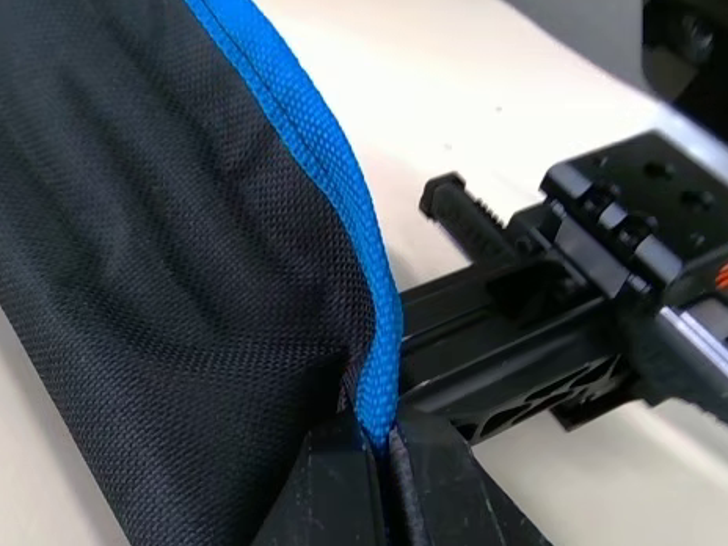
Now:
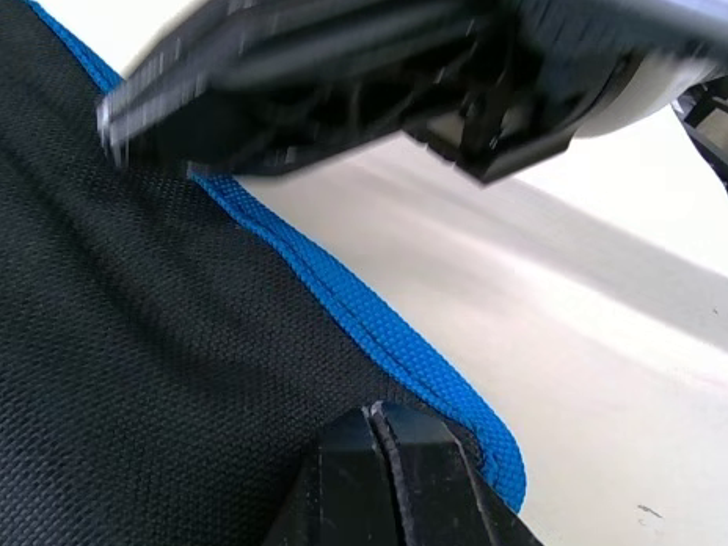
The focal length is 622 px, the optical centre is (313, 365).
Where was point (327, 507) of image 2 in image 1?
on the gripper
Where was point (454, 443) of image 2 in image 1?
on the gripper
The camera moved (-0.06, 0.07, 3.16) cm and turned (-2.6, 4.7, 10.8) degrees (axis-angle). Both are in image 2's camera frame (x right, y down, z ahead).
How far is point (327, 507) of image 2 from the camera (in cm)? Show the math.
Match in image 1: it moves with the camera, so can't triangulate
Depth ≈ 6.7 cm
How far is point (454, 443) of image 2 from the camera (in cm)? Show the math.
Match in image 1: it moves with the camera, so can't triangulate
Depth ≈ 7.3 cm
